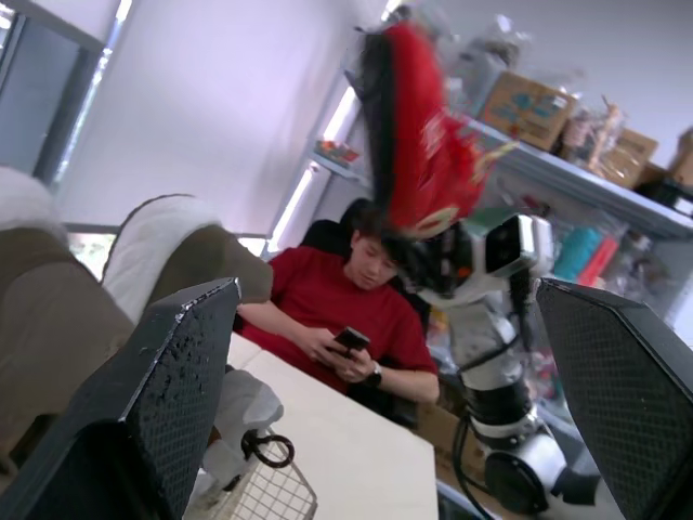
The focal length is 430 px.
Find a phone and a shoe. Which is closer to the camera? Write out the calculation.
Phone: at (350, 338), depth: about 102.2 cm
Shoe: at (171, 246), depth: about 28.9 cm
Compare the depths: 28.9 < 102.2
Closer to the camera: shoe
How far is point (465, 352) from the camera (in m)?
0.383
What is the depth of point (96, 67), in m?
0.950
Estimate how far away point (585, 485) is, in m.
0.372
